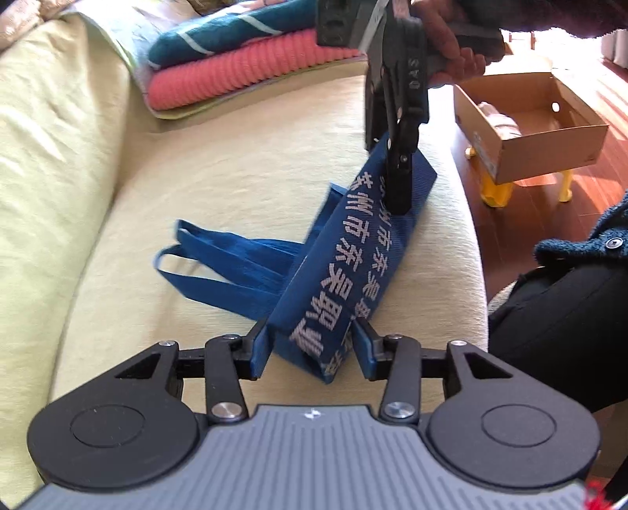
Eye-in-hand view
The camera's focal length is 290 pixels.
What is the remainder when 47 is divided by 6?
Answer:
The remainder is 5.
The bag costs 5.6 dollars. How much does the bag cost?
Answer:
5.6 dollars
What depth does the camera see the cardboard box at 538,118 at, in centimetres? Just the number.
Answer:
49.6
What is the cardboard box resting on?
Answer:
The cardboard box is on something yellow with legs, which stands on the floor.
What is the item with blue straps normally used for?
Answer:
Carrying things
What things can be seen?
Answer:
A folded blue bag with white writing, black grippers, a pale sofa, folded textiles, an open cardboard box, a hand and part of a person in dark clothing.
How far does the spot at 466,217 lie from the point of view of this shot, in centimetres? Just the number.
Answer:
21.8
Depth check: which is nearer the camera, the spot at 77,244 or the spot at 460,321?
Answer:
spot at 460,321
